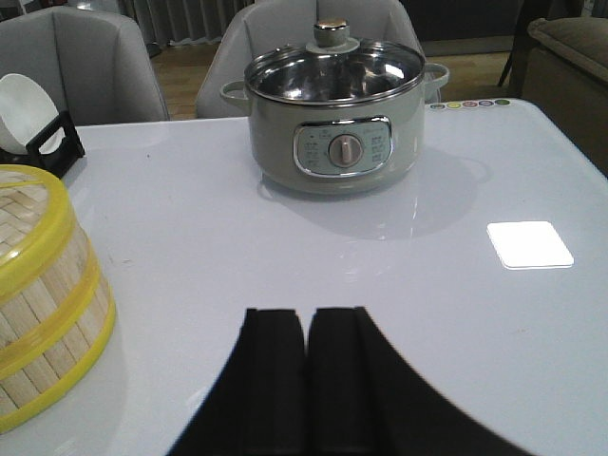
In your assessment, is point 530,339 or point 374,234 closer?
point 530,339

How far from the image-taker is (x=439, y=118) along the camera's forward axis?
2.606 ft

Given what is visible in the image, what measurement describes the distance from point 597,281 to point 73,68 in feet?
3.228

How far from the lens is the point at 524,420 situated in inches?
14.23

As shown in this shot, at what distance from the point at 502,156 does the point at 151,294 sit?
515mm

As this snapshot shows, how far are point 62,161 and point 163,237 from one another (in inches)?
10.44

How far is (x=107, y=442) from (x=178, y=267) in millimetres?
202

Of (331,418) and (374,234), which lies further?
(374,234)

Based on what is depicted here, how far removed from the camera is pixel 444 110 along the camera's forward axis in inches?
32.15

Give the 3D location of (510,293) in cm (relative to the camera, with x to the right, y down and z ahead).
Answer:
(20.7, 7.5, 46.6)

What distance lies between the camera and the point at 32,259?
360 mm

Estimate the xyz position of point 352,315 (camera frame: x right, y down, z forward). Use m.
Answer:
(0.012, 0.023, 0.111)

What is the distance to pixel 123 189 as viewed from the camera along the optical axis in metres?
0.684

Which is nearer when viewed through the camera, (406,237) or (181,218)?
(406,237)

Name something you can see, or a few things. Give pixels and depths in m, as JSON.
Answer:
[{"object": "electric pot", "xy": [334, 114], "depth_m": 0.534}]

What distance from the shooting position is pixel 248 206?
0.625 meters

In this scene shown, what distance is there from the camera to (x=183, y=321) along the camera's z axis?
1.541 ft

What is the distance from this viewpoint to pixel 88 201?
66.2 centimetres
